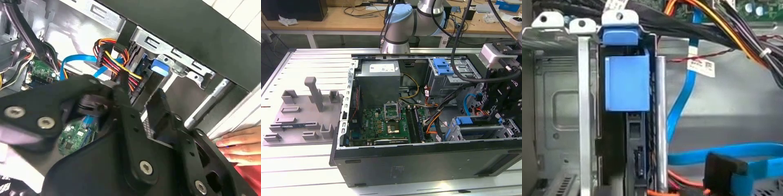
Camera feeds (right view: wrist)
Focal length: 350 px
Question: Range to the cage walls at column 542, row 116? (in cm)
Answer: 31.3 centimetres

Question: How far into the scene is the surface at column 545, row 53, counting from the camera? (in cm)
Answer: 30.8 centimetres

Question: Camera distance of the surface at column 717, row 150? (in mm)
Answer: 218 millimetres

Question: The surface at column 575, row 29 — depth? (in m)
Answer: 0.160 metres

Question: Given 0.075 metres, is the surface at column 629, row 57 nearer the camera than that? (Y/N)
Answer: N

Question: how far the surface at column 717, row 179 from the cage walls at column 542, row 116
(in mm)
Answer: 181 millimetres

